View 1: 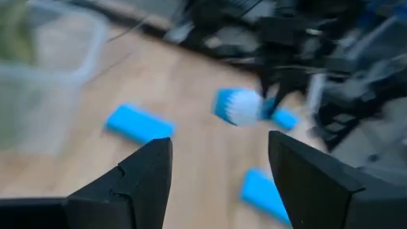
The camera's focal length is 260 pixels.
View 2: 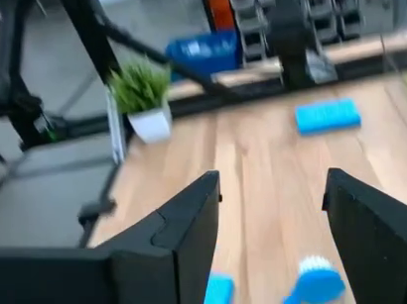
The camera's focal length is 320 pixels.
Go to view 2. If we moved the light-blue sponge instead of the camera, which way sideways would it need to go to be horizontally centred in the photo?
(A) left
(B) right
(A) left
